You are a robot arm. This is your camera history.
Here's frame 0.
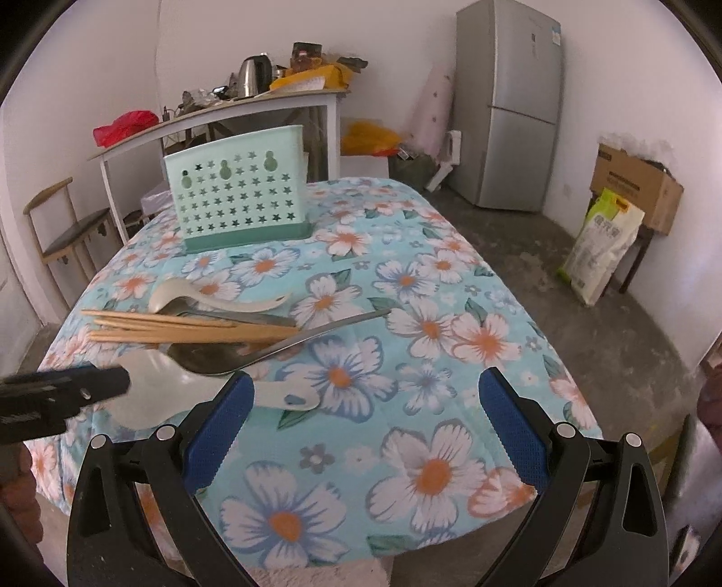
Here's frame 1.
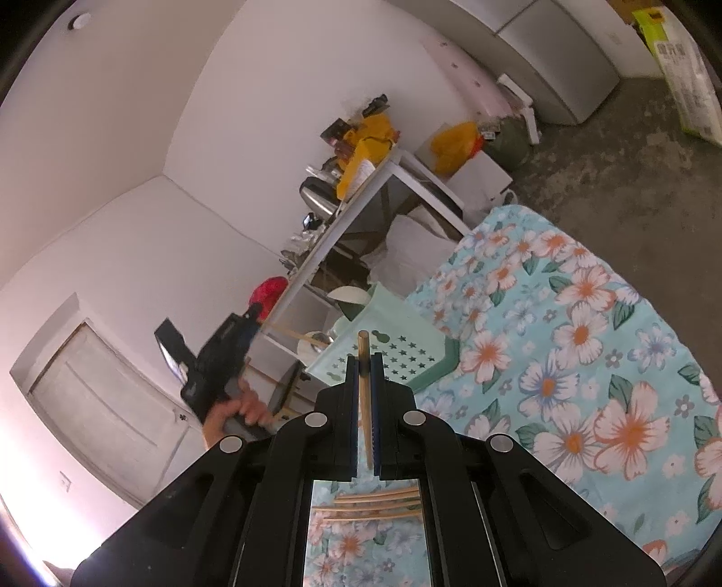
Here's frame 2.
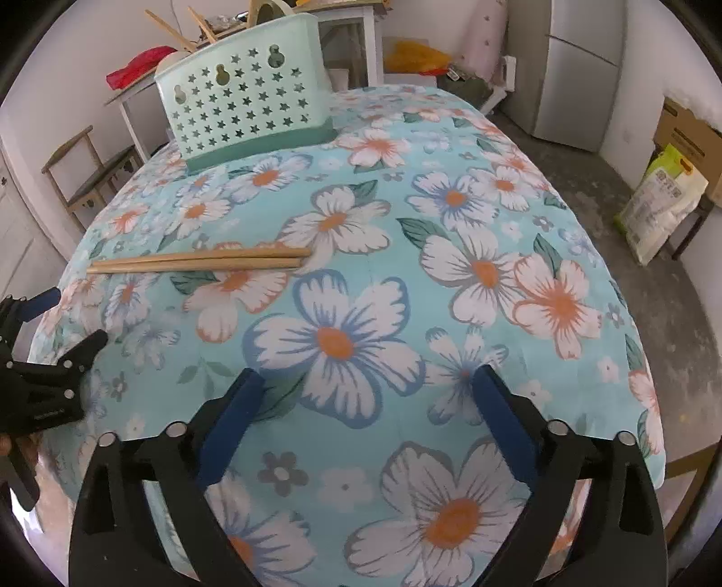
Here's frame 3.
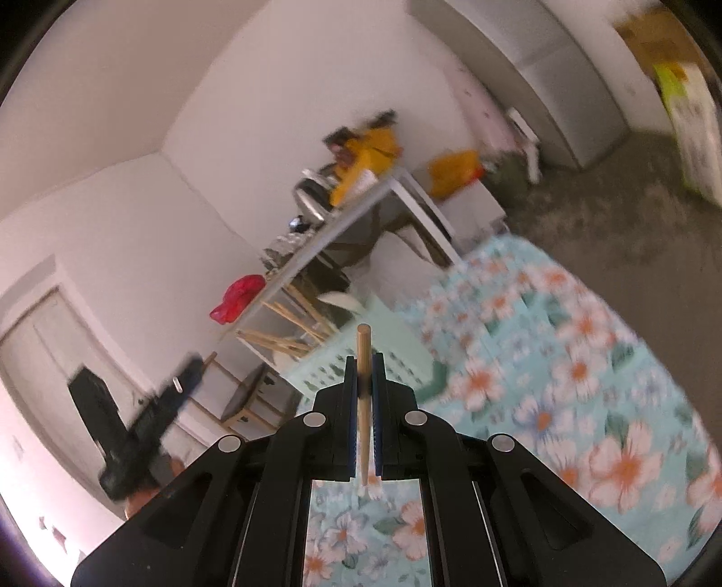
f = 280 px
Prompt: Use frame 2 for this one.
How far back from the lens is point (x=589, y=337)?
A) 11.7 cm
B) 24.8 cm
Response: A

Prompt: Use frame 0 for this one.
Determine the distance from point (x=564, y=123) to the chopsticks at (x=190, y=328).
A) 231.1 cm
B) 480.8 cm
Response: A

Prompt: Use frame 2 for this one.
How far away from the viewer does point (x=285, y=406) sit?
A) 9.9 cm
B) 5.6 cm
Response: A

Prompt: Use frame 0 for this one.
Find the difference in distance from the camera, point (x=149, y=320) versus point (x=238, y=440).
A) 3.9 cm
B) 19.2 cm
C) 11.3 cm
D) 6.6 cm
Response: D

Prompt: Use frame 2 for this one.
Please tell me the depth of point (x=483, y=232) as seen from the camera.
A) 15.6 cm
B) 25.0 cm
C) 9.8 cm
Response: A

